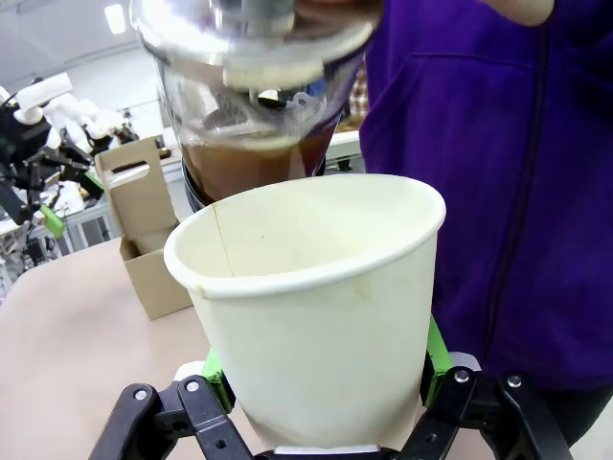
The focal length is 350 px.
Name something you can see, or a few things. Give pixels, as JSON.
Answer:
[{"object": "cup", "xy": [316, 307]}, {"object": "dark brown drink", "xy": [244, 166]}]

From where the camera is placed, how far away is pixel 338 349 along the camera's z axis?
0.253 feet

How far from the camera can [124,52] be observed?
4787 mm

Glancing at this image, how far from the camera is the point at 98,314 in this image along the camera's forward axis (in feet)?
1.49

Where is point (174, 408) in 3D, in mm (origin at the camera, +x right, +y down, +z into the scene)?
(-39, 51, 90)

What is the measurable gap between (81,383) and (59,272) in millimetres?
427

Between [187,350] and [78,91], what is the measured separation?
20.382 feet

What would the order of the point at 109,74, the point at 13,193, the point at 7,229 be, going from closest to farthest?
the point at 13,193 < the point at 7,229 < the point at 109,74

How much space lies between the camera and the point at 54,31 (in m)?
2.94

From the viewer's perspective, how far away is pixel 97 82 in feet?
15.54

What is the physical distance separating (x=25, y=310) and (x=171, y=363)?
0.41 meters

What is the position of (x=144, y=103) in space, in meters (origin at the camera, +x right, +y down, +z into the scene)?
(-2.774, -2.295, 5.213)

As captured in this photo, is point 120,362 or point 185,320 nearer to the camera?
point 120,362

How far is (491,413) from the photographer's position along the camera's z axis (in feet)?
0.28

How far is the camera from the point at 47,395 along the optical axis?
29.7 cm

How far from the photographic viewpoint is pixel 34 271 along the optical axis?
2.154ft

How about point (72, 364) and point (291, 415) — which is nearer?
point (291, 415)

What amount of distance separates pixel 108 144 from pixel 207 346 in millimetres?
1965
